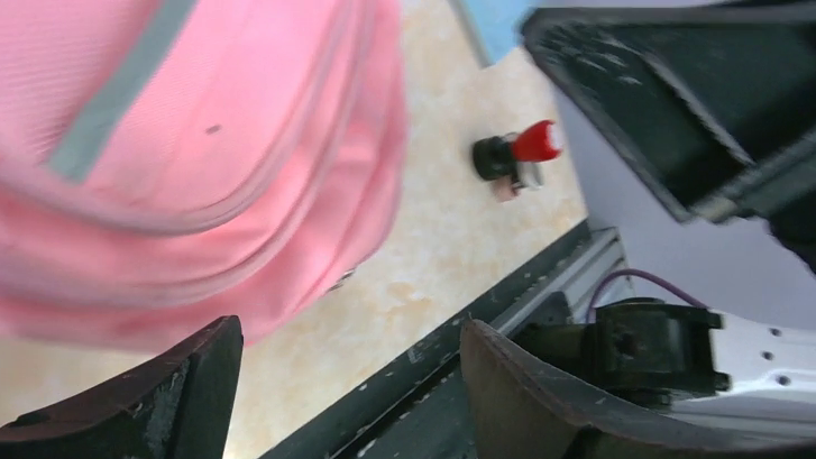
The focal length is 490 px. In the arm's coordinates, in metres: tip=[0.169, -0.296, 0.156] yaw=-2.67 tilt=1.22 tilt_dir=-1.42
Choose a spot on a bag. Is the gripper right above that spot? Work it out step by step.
Bag: at (133, 152)
Going straight down, the gripper lands at: (167, 353)
Error right in the picture ≈ -0.061 m
Error up in the picture ≈ 0.050 m
Picture right, in the arm's axes = (cos(yaw), sin(yaw)) = (cos(-2.67), sin(-2.67)) = (-0.891, -0.454)
Picture up, in the arm's axes = (-sin(yaw), cos(yaw)) = (0.454, -0.891)
Move = error right × picture right + error up × picture up = -0.061 × (-0.891, -0.454) + 0.050 × (0.454, -0.891) = (0.077, -0.017) m
New position = tip + move = (0.169, -0.296) + (0.077, -0.017) = (0.246, -0.313) m
Length of the move = √(0.077² + (-0.017)²) = 0.079 m
Lined up (within 0.02 m)? 0.079 ≥ 0.02, so no
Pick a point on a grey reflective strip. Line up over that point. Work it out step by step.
Grey reflective strip: at (83, 140)
Going straight down, the gripper lands at: (167, 353)
Error right in the picture ≈ -0.074 m
Error up in the picture ≈ 0.049 m
Picture right, in the arm's axes = (cos(yaw), sin(yaw)) = (cos(-2.67), sin(-2.67)) = (-0.891, -0.454)
Picture up, in the arm's axes = (-sin(yaw), cos(yaw)) = (0.454, -0.891)
Move = error right × picture right + error up × picture up = -0.074 × (-0.891, -0.454) + 0.049 × (0.454, -0.891) = (0.088, -0.010) m
New position = tip + move = (0.169, -0.296) + (0.088, -0.010) = (0.257, -0.306) m
Length of the move = √(0.088² + (-0.010)²) = 0.089 m
Lined up before moving (within 0.02 m)? 0.089 ≥ 0.02, so no
